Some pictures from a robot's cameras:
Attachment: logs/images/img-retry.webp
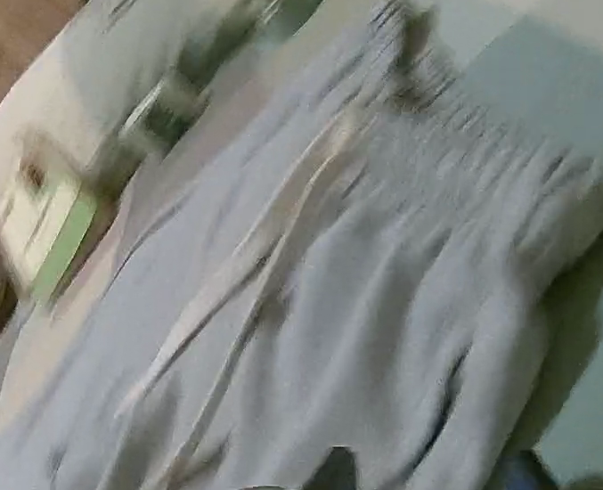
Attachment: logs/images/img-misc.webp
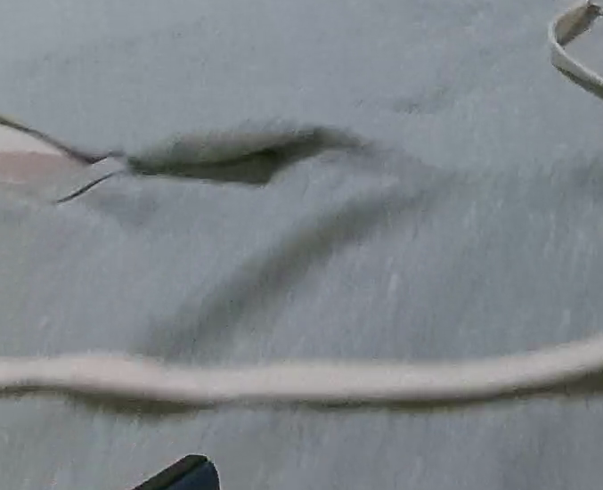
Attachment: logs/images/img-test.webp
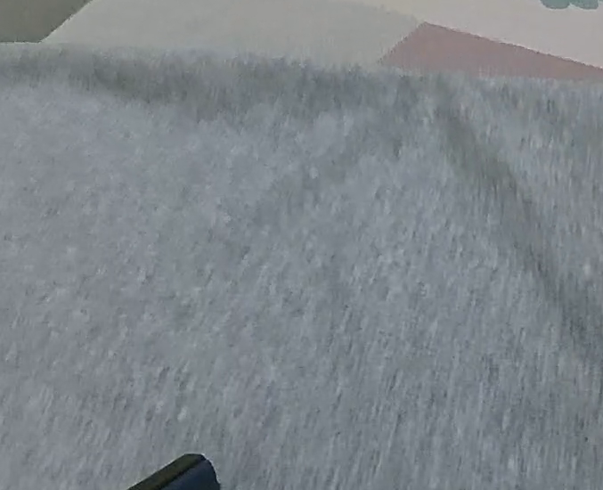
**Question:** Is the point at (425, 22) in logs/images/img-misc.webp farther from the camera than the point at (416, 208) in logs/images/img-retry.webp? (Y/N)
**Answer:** Y

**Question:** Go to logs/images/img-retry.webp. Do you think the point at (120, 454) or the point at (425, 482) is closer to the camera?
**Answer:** the point at (425, 482)

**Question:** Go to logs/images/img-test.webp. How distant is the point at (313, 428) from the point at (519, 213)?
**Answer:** 8.7 cm

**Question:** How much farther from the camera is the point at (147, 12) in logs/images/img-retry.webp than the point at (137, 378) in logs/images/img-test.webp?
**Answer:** 67.5 cm

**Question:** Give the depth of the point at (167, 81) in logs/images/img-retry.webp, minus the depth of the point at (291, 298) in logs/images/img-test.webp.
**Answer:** 58.4 cm

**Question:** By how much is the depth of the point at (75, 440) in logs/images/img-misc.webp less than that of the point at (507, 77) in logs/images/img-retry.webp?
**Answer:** 9.3 cm

